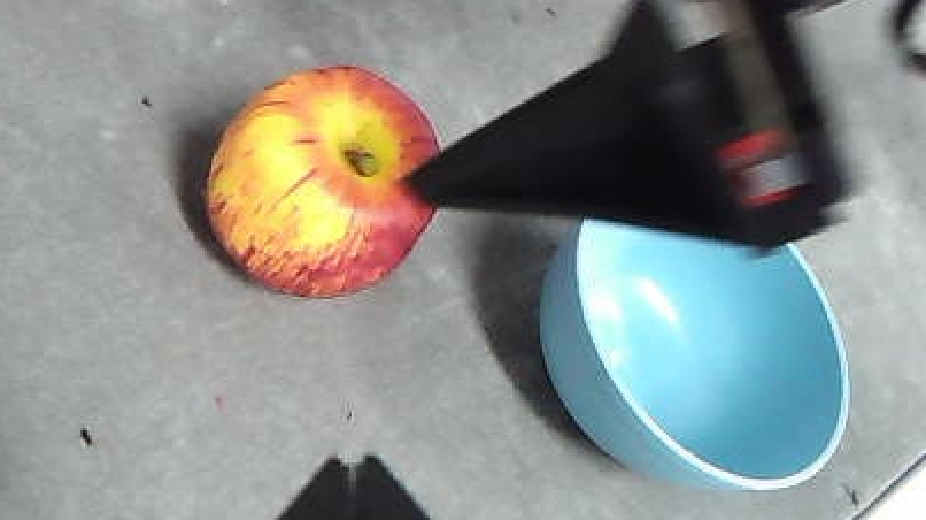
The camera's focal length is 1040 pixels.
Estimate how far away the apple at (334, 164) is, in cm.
33.4
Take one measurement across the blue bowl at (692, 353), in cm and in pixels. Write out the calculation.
Actual span ≈ 11.1 cm
Opposite edges: (543, 339), (846, 380)
Apparent span = √((846 − 543)² + (380 − 339)²) = 306 px
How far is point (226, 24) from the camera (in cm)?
40.4
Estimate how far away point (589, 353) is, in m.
0.340
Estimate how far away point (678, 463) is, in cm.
33.3
